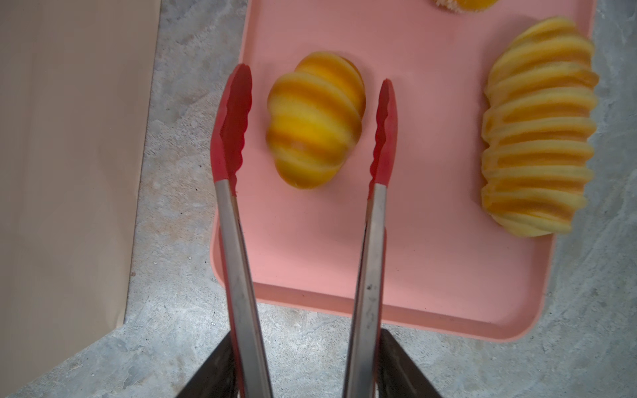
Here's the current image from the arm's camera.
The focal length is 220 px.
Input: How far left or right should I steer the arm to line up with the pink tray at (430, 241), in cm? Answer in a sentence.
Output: In the left-right direction, the pink tray at (430, 241) is displaced from the claw by 10.6 cm to the right.
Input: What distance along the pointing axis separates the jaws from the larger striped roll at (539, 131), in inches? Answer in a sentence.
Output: Only counting the approach direction, the larger striped roll at (539, 131) is forward of the fingertip plane by 3.8 in.
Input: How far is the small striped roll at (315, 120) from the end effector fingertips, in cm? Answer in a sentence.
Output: Measured from the fingertips, the small striped roll at (315, 120) is 11.2 cm away.
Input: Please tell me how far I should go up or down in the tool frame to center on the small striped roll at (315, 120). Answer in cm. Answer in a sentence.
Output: The TCP, moving up or down in the gripper frame to center on the small striped roll at (315, 120), needs to go 7.4 cm up.
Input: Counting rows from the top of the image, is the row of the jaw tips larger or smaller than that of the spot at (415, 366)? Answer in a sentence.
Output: The row number is smaller for the jaw tips.
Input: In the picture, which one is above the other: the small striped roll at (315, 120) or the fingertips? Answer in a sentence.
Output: The small striped roll at (315, 120) appears above the fingertips in the picture.
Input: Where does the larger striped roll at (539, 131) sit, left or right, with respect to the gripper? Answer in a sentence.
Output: With respect to the fingers, the larger striped roll at (539, 131) is located on the right.
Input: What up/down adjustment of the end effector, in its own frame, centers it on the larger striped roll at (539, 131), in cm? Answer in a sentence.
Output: For the arm to point straight at the larger striped roll at (539, 131), its up/down shift in the end effector's frame is 6.7 cm up.
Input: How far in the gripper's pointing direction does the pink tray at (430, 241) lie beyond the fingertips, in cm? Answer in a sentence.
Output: The along-axis distance from the fingertips to the pink tray at (430, 241) works out to 9.4 cm.
